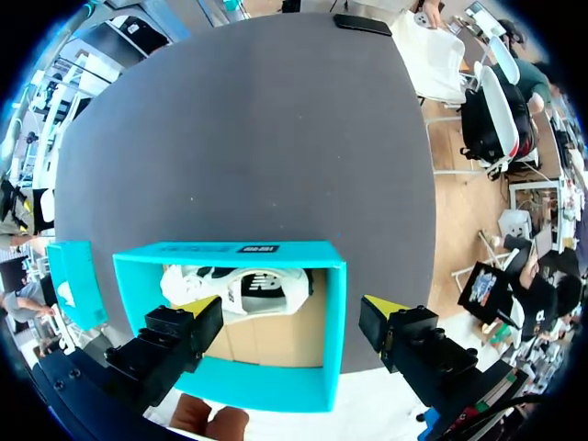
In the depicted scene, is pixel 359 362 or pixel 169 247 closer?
pixel 169 247

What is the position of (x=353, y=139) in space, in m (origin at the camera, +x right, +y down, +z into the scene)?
(0.113, -0.159, 0.323)

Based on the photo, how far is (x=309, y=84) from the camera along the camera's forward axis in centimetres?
32.0

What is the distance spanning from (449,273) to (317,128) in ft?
4.694

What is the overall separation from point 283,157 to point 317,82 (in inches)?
7.30

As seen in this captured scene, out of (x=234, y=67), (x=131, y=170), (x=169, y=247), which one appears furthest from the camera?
(x=131, y=170)

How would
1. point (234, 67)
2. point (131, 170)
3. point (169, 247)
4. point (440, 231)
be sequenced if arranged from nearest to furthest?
1. point (169, 247)
2. point (234, 67)
3. point (131, 170)
4. point (440, 231)

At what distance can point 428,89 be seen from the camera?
0.636 meters

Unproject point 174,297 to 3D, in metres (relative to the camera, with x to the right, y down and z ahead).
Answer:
(-0.215, 0.131, 0.290)

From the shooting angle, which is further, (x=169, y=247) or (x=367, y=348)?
(x=367, y=348)

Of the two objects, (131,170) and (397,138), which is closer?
(397,138)

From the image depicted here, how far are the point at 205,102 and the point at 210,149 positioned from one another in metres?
0.124

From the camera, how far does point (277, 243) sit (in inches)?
12.70

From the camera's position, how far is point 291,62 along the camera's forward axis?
1.040ft

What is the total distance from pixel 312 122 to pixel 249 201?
18.9 centimetres

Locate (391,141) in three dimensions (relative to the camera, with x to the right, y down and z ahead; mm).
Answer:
(193, -162, 318)

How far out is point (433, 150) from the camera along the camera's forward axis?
99.9 cm

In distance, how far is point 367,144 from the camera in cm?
32.2

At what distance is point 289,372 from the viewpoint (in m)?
0.339

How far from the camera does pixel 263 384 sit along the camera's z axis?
0.984 feet

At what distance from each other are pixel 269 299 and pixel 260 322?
0.103m

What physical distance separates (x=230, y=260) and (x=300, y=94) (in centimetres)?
33.2

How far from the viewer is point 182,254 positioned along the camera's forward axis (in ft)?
0.776
